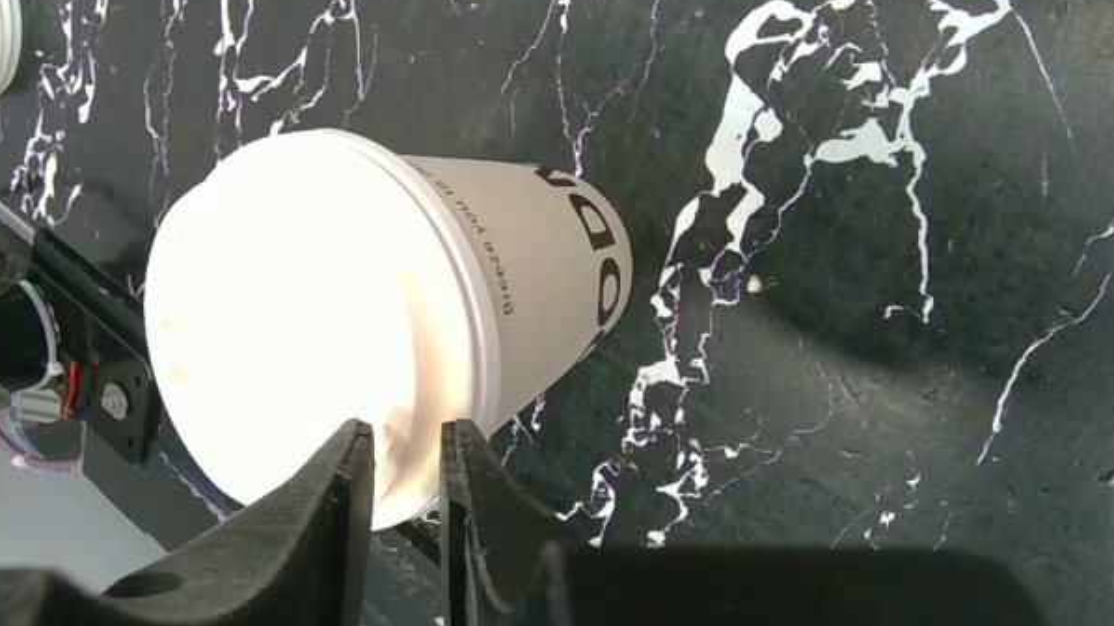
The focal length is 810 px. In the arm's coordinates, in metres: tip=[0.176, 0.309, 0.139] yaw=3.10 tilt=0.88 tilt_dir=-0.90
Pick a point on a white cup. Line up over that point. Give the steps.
White cup: at (384, 289)
Going straight down, the gripper lands at: (495, 392)
Gap right in the image ≈ -0.009 m
Gap up in the image ≈ 0.026 m
Image right, in the arm's axes = (cos(yaw), sin(yaw)) = (cos(3.10), sin(3.10)) = (-0.999, 0.042)
Image up, in the arm's axes = (-sin(yaw), cos(yaw)) = (-0.042, -0.999)
Move = gap right * image right + gap up * image up = -0.009 * (-0.999, 0.042) + 0.026 * (-0.042, -0.999) = (0.008, -0.026) m
New position = tip + move = (0.176, 0.309) + (0.008, -0.026) = (0.184, 0.283) m
Distance to move = sqrt(0.008^2 + (-0.026)^2) = 0.027 m
Already lined up (within 0.02 m)? 0.027 >= 0.02, so no
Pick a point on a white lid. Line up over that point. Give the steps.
White lid: at (306, 323)
Going straight down, the gripper lands at: (495, 392)
Gap right in the image ≈ -0.029 m
Gap up in the image ≈ 0.016 m
Image right, in the arm's axes = (cos(yaw), sin(yaw)) = (cos(3.10), sin(3.10)) = (-0.999, 0.042)
Image up, in the arm's axes = (-sin(yaw), cos(yaw)) = (-0.042, -0.999)
Move = gap right * image right + gap up * image up = -0.029 * (-0.999, 0.042) + 0.016 * (-0.042, -0.999) = (0.028, -0.017) m
New position = tip + move = (0.176, 0.309) + (0.028, -0.017) = (0.204, 0.292) m
Distance to move = sqrt(0.028^2 + (-0.017)^2) = 0.033 m
Already lined up (within 0.02 m)? 0.033 >= 0.02, so no
